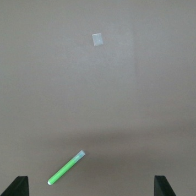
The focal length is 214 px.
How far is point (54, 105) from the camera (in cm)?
57.7
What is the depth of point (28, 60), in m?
0.565
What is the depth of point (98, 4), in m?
0.542
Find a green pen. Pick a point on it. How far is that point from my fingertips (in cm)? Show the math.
Where the fingertips would meet: at (91, 181), depth ≈ 16.4 cm
Green pen: at (66, 168), depth ≈ 58.8 cm
Ahead = object depth - fingertip depth = 58.8 - 16.4 = 42.4 cm
Right of the fingertips ≈ -9.7 cm
Down from the fingertips ≈ 12.6 cm
Distance = √(ahead² + right² + down²) = √(42.4² + (-9.7)² + 12.6²) = 45.3 cm
